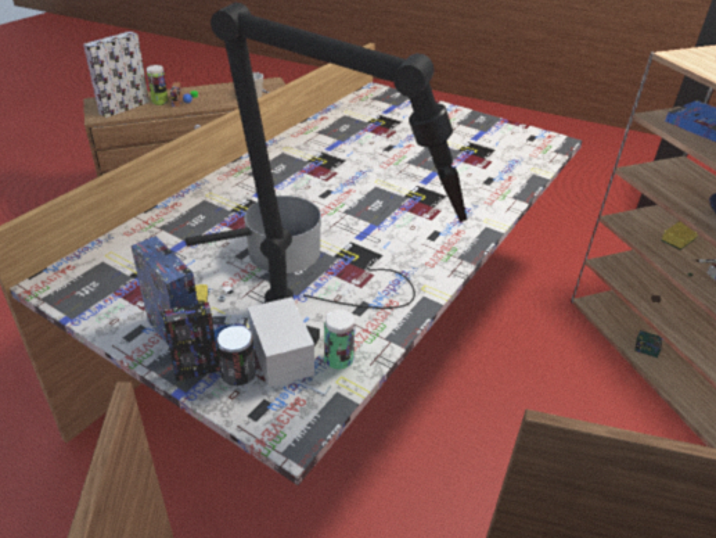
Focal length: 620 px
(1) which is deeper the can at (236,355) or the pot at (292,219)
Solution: The pot
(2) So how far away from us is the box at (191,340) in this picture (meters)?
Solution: 1.3 m
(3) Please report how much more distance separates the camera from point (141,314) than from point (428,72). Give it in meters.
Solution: 0.5 m
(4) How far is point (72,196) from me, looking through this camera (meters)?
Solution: 1.6 m
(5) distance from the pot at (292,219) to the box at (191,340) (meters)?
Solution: 0.6 m
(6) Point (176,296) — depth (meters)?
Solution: 1.3 m
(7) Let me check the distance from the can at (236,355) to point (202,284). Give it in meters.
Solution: 0.3 m
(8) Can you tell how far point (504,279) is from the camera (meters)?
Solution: 2.6 m
